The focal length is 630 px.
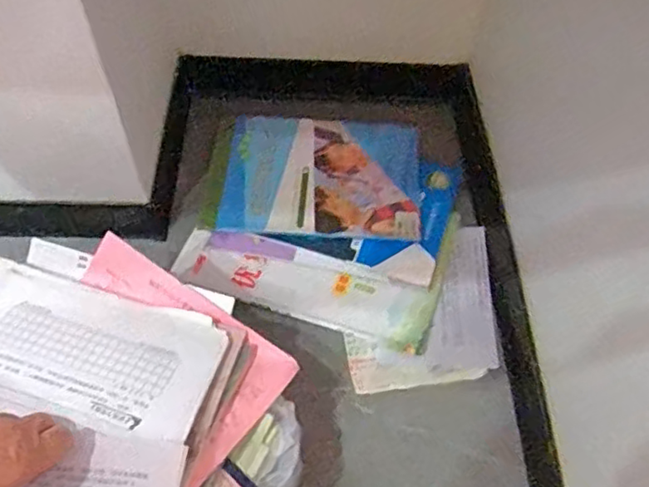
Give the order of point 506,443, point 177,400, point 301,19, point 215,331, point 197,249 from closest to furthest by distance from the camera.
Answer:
point 177,400
point 215,331
point 506,443
point 197,249
point 301,19

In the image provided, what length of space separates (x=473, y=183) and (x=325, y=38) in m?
0.290

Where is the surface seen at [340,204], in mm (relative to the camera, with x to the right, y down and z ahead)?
(19, -47, 754)

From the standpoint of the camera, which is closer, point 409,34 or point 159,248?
point 159,248

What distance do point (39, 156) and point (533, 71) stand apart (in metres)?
0.662

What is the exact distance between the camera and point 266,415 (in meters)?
0.523

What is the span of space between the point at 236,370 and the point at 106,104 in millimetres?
297

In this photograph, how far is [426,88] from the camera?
2.735ft

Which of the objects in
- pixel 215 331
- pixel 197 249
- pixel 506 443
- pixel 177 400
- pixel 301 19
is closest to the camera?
pixel 177 400

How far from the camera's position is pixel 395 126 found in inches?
32.88

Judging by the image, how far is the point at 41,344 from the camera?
490mm

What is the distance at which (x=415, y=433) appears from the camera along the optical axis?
0.650 metres

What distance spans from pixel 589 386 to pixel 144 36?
0.630m

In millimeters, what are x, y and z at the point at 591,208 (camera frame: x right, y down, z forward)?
(222, -29, 522)

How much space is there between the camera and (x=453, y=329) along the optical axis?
702 millimetres

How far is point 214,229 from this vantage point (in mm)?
737

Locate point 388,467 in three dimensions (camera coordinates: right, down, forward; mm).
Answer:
(65, 227, 638)

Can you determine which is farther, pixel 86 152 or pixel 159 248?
pixel 159 248

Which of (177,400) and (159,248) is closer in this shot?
(177,400)

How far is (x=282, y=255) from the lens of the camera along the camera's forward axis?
0.722 m

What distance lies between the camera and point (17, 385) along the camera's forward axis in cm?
46.2

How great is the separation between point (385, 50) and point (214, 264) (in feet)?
1.323

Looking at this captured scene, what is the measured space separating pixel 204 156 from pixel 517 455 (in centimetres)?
50.9
